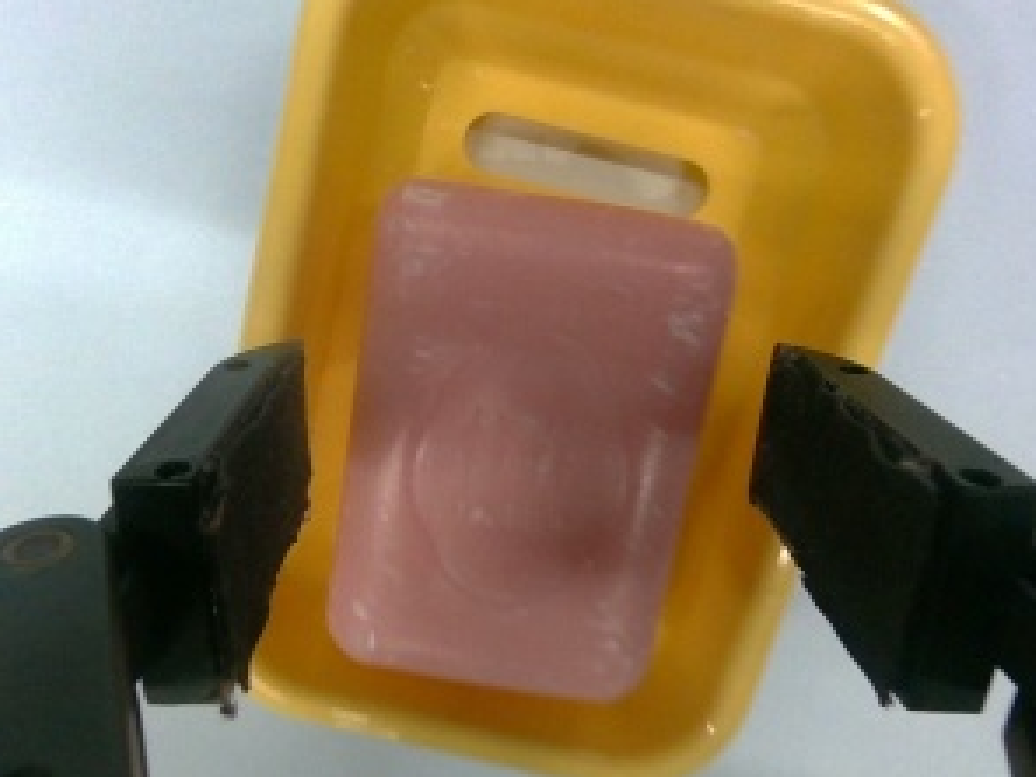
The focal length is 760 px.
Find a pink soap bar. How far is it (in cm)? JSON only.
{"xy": [547, 302], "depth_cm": 10.6}
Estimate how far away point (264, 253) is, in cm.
11.2
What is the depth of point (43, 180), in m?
0.144
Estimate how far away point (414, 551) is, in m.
0.114
